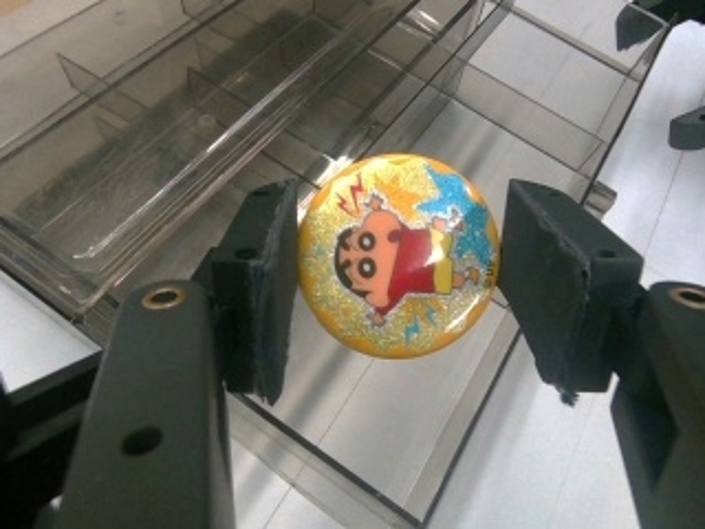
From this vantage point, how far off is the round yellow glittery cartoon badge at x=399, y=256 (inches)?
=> About 3.8 in from the camera.
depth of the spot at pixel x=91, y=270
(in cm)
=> About 10.5 cm from the camera.
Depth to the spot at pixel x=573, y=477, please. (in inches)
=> The camera is 7.5 in from the spot at pixel x=573, y=477.
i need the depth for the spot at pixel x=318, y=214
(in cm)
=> Around 10.1 cm.
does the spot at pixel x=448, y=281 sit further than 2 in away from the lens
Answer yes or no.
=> yes
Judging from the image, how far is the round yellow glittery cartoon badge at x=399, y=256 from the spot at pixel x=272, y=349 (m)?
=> The distance is about 0.031 m.
